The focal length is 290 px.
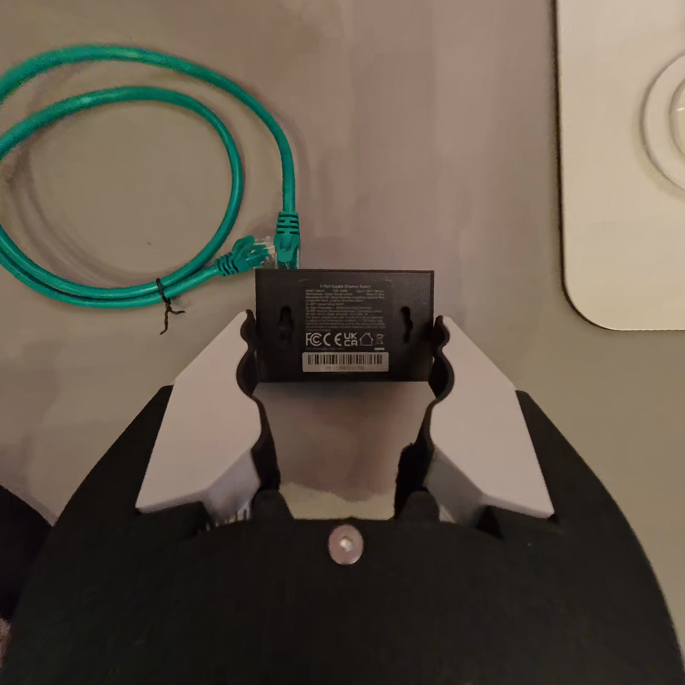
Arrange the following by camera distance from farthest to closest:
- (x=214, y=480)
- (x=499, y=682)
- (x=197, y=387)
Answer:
(x=197, y=387)
(x=214, y=480)
(x=499, y=682)

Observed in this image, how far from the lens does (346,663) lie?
38 millimetres

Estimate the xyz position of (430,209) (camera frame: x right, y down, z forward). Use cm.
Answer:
(5.2, -7.8, 17.2)

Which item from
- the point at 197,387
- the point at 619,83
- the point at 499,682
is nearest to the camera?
the point at 499,682

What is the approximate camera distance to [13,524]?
6.36 inches

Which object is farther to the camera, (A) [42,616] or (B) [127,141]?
(B) [127,141]

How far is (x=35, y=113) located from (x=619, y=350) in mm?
374

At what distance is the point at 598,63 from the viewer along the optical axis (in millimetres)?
167

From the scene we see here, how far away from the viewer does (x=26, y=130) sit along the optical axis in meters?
0.170

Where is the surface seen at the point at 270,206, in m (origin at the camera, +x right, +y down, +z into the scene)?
(-0.043, -0.081, 0.175)

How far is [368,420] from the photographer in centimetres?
16.9

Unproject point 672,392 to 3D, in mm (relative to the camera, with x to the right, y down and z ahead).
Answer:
(184, 28, 163)

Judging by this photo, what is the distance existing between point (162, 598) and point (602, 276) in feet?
0.730

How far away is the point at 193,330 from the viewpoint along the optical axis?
174 mm

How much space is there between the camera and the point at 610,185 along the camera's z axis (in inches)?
6.47

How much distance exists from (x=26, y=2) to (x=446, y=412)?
338mm

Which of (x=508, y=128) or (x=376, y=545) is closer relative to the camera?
(x=376, y=545)

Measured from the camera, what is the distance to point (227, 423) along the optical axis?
76mm

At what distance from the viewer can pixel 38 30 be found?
0.598 feet

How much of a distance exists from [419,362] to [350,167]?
12.3cm

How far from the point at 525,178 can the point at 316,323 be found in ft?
0.495

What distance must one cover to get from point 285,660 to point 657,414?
22.1 centimetres
